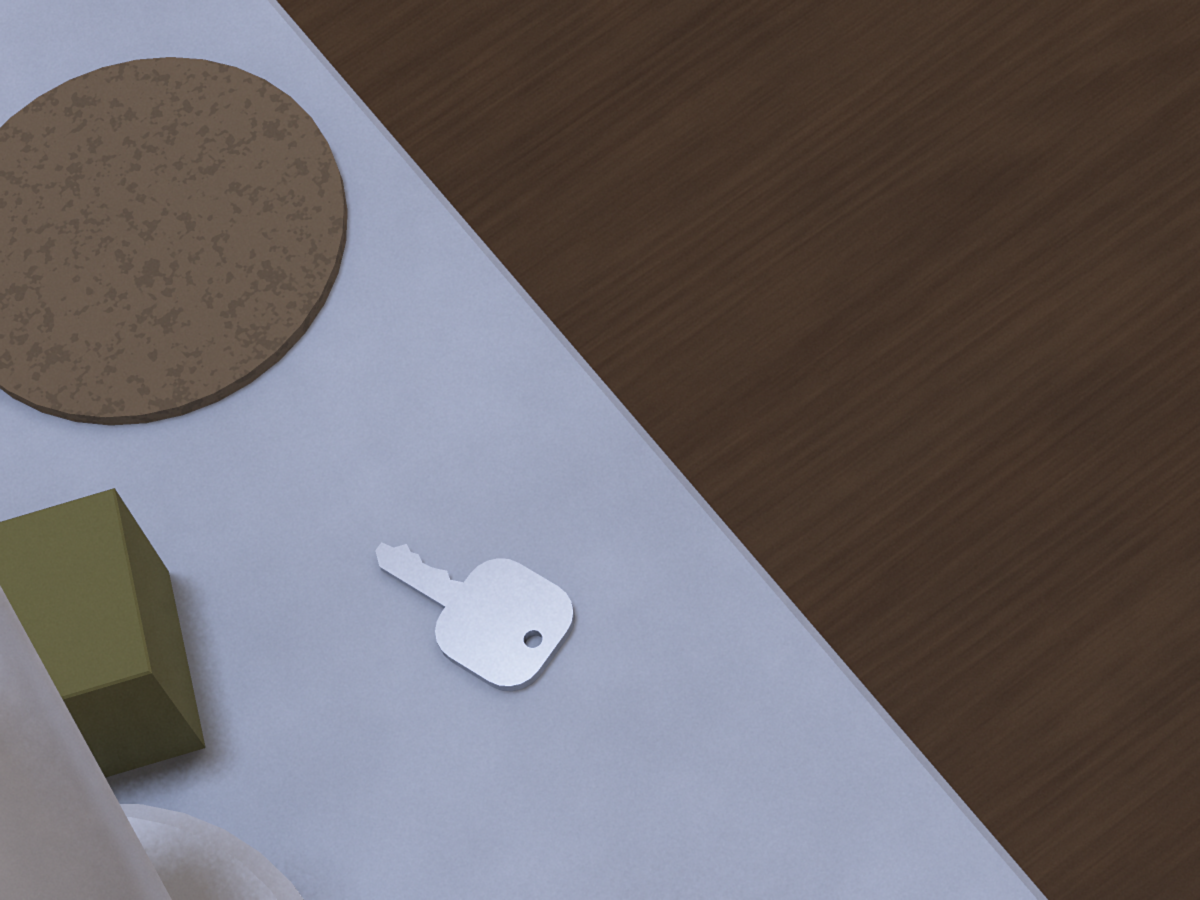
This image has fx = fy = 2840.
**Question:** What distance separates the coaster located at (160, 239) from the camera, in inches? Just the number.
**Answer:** 25.3

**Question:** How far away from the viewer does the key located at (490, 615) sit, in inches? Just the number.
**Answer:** 23.3

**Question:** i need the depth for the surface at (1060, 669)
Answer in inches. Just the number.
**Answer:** 59.7

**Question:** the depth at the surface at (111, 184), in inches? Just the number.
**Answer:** 25.6

